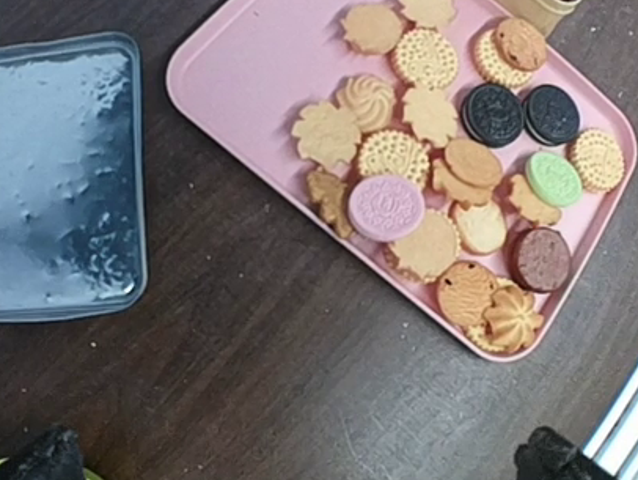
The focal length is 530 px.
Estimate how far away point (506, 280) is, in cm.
32.4
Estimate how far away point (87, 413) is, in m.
0.293
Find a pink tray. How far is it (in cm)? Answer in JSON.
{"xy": [269, 55], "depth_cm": 35.2}
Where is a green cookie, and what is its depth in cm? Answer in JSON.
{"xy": [552, 175], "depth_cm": 33.4}
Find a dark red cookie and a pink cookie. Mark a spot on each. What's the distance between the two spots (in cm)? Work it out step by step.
Dark red cookie: at (541, 254), depth ≈ 31.9 cm
Pink cookie: at (387, 202), depth ≈ 30.8 cm
Gap in the image plane ≈ 11.2 cm
Depth gap = 31.9 - 30.8 = 1.1 cm
Total distance = √(gap in the image plane² + depth gap²) = √(11.2² + 1.1²) = 11.3 cm
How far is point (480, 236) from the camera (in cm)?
32.9
